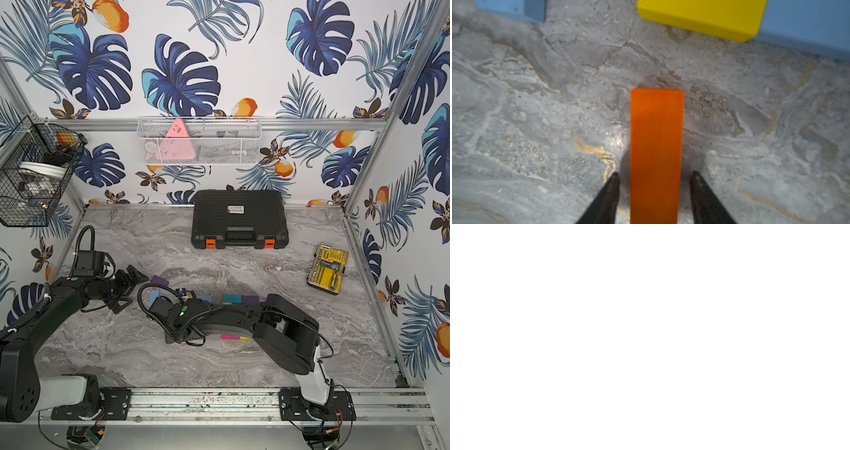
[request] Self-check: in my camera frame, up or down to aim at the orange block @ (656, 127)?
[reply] up
